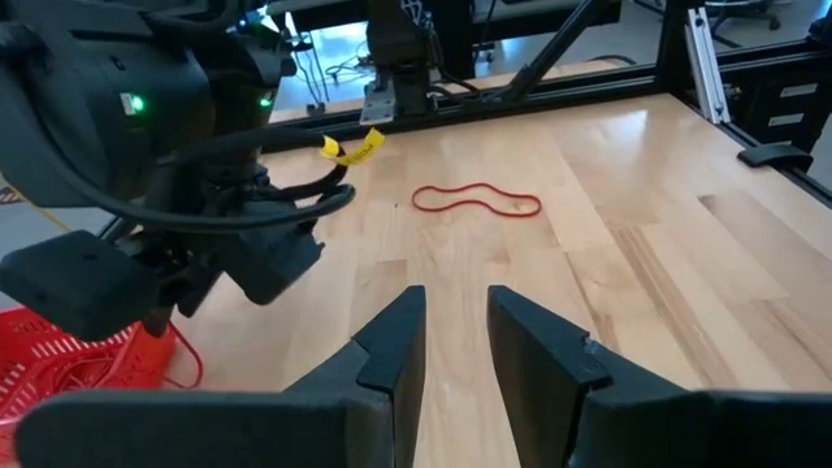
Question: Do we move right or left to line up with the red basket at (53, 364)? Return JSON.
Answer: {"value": "left"}

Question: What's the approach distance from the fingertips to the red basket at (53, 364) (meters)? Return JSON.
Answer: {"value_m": 0.195}

